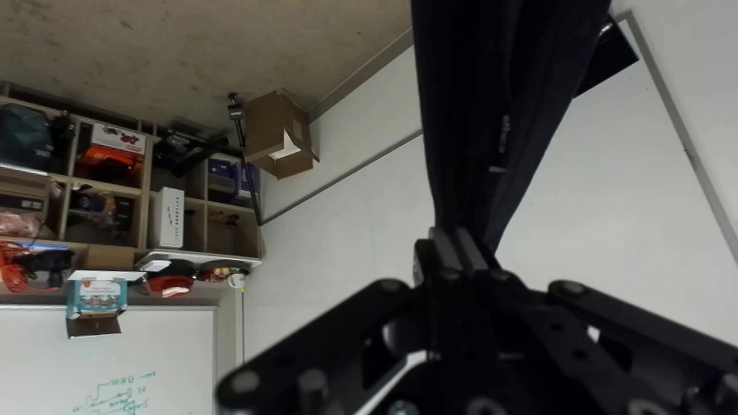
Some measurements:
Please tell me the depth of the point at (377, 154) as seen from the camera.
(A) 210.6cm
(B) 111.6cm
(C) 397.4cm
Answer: A
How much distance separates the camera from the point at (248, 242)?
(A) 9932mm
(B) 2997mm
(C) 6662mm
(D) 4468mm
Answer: B
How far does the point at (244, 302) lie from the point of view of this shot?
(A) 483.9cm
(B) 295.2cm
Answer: B
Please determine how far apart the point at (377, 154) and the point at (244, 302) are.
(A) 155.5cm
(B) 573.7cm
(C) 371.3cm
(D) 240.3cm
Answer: A
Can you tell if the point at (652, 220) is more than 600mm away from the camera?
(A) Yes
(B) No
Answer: A
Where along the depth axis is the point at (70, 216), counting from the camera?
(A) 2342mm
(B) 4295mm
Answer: A
